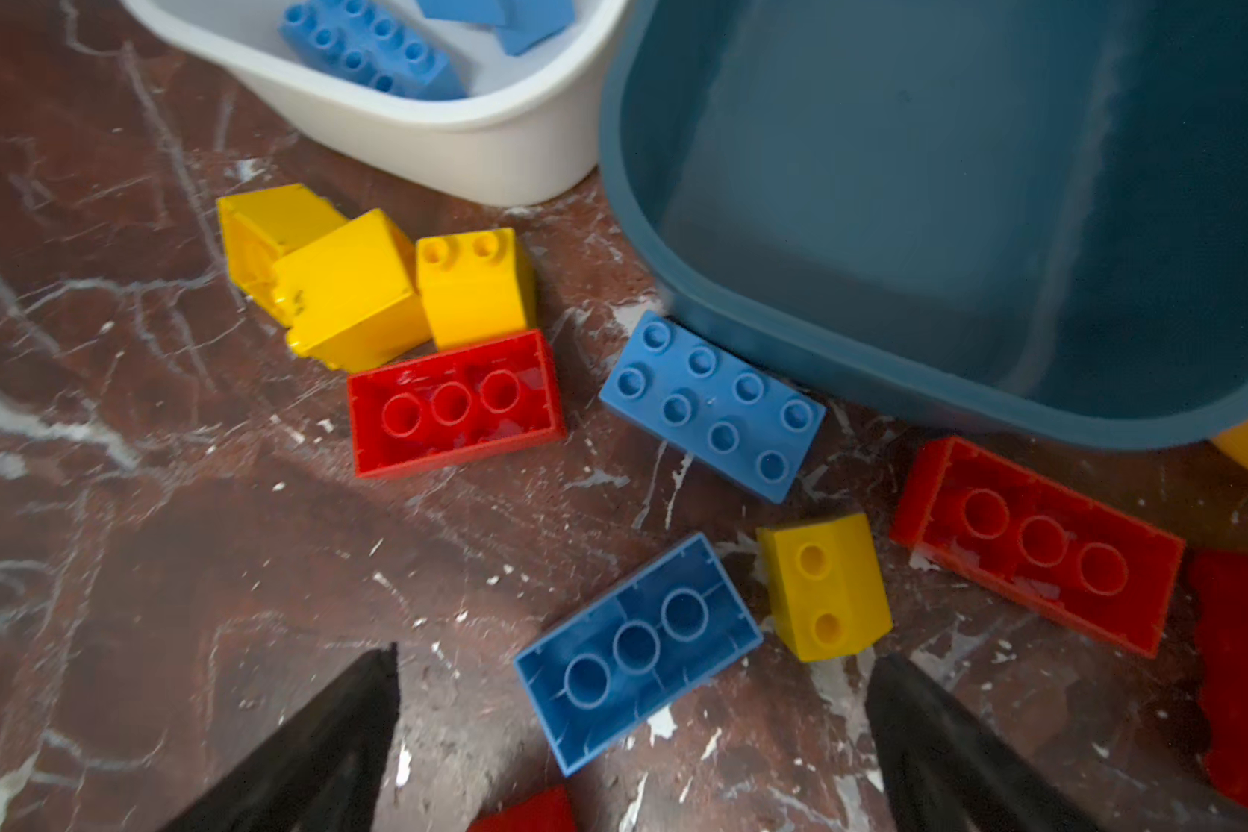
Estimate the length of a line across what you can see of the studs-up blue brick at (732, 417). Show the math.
Physical size ~ 6.4 cm
Opposite edges: (621, 356), (804, 457)
Size in the image = sqrt((804 - 621)**2 + (457 - 356)**2) = 209 px
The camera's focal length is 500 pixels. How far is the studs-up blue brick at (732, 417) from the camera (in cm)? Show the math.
Distance from the camera = focal length * physical size / size in the image = 500 * 6.4 / 209 = 15.3 cm
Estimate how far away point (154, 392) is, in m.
0.19
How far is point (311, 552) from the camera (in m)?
0.17
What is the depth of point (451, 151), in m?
0.15
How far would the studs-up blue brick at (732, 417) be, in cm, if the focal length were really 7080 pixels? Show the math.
Distance from the camera = focal length * physical size / size in the image = 7080 * 6.4 / 209 = 216.8 cm
